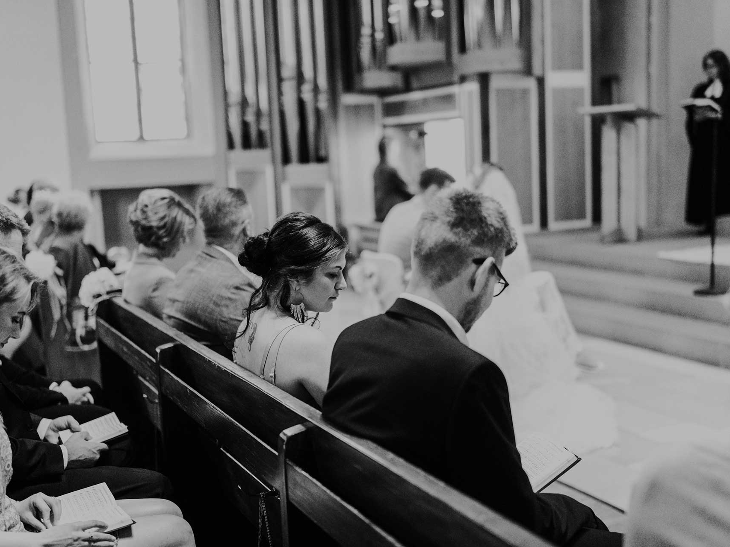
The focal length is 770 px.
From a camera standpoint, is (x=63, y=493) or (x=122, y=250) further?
(x=122, y=250)

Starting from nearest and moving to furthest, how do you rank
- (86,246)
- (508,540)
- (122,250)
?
(508,540)
(86,246)
(122,250)

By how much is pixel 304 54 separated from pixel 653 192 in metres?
5.10

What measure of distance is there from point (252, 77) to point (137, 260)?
8488 millimetres

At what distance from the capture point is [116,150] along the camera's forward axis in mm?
10892

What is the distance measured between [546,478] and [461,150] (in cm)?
709

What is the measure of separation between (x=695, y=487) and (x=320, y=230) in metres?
1.42

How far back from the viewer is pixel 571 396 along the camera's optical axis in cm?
413

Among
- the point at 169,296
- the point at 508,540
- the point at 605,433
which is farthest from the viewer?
the point at 605,433

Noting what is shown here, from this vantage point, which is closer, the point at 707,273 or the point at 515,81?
the point at 707,273

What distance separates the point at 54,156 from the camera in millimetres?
9575

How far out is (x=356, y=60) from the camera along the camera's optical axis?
9.91m

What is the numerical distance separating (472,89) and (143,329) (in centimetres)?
587

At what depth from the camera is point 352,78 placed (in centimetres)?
1013

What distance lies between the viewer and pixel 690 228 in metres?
7.53

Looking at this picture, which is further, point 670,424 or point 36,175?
point 36,175

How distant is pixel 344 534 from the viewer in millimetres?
1626

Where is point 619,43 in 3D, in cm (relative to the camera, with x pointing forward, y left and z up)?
(818, -270, 244)

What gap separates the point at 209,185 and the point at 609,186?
20.4ft

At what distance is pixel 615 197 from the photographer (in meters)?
7.21

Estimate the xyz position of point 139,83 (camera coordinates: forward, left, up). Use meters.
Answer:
(11.13, 3.29, 2.77)

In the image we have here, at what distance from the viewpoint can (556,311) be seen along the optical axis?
187 inches

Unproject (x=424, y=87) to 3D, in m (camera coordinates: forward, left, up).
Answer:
(9.83, -0.76, 2.38)
